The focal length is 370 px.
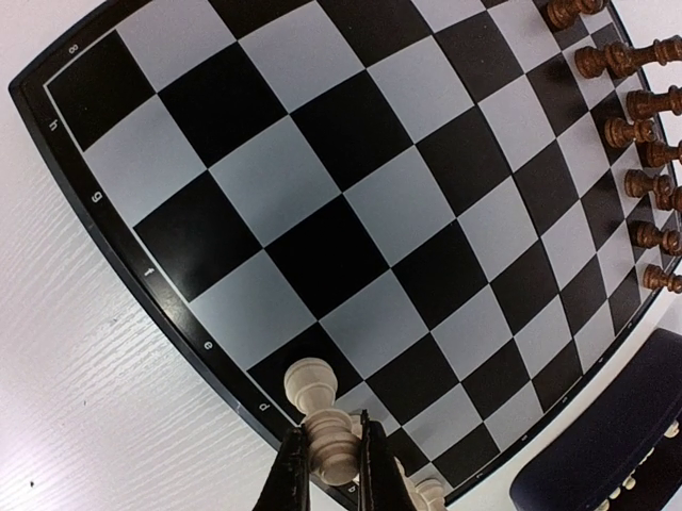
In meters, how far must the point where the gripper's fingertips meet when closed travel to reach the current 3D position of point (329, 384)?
0.025

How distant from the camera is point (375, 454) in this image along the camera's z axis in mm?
76

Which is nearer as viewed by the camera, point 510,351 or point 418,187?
point 418,187

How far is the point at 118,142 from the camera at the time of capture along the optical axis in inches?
4.00

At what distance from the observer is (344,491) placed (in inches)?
5.68

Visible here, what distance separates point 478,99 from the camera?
0.125 meters

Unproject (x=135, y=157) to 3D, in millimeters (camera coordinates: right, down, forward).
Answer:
(-64, -32, 104)

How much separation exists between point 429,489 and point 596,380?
0.462ft

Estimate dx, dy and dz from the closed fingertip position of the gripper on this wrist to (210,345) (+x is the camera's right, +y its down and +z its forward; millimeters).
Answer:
(-42, -21, 26)

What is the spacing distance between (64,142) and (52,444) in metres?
0.140

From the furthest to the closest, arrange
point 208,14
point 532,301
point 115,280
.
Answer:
point 532,301, point 115,280, point 208,14

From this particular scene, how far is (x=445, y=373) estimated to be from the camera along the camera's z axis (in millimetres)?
142

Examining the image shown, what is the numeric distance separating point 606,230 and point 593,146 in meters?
0.044

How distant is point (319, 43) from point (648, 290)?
23.3 centimetres

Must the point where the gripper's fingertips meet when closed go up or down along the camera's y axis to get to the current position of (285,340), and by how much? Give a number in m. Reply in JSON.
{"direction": "up", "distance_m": 0.023}

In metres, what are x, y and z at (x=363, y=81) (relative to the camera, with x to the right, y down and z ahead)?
(0.010, -0.059, 0.115)

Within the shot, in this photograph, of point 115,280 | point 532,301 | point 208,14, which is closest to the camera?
point 208,14

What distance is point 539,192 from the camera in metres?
0.138

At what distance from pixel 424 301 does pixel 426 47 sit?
3.76 inches

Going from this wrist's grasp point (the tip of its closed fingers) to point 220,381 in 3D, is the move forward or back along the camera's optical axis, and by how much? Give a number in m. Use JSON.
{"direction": "forward", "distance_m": 0.029}

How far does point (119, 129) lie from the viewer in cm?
10.1

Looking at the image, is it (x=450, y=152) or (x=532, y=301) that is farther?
(x=532, y=301)

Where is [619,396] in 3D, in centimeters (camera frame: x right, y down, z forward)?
(19.7, 9.7, 18.6)

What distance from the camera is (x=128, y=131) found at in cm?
10.2

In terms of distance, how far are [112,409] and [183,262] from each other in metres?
0.081

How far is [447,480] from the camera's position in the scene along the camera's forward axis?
0.514ft
